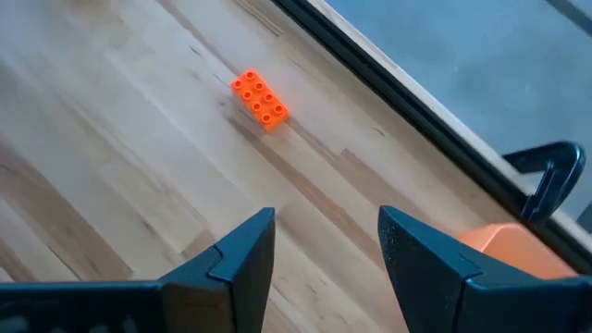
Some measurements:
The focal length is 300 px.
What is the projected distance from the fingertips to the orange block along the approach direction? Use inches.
about 9 in
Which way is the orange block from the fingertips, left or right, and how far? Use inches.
2 in left
